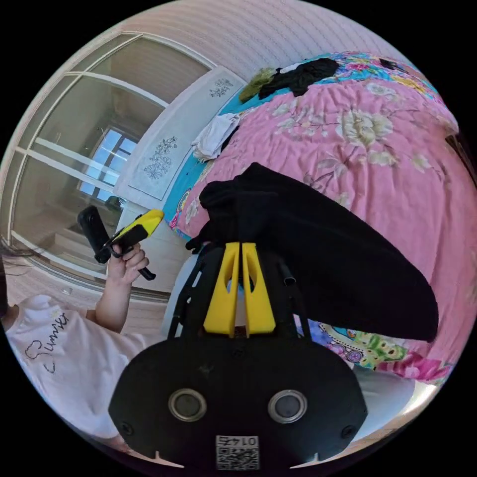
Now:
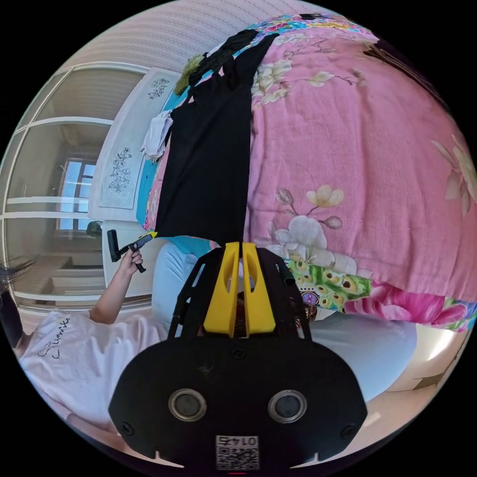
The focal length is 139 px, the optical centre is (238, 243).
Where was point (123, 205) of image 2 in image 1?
[153, 193]
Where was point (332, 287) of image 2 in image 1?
[378, 352]
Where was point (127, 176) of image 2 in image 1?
[167, 166]
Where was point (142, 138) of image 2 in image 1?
[194, 133]
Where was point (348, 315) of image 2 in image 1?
[376, 372]
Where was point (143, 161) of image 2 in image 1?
[187, 157]
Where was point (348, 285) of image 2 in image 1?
[392, 353]
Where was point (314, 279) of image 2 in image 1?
[369, 345]
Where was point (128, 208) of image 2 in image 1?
[157, 198]
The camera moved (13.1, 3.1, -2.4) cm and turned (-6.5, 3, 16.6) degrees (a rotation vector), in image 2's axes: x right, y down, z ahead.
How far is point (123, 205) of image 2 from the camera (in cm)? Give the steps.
Match in image 1: (153, 193)
Lens distortion: too large to triangulate
Estimated depth: about 94.8 cm
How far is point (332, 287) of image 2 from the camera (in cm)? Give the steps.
Match in image 1: (378, 352)
Lens distortion: too large to triangulate
Estimated depth: about 15.6 cm
